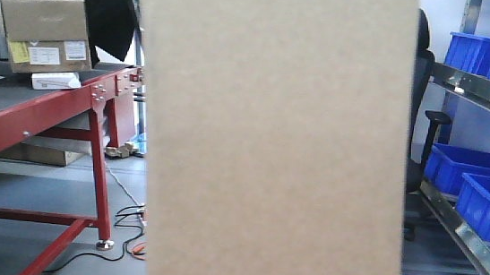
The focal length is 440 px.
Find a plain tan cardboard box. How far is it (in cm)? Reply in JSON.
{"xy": [278, 176], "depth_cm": 7.7}
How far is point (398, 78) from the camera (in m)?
0.076
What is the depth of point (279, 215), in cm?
7.7
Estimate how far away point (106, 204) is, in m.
1.909
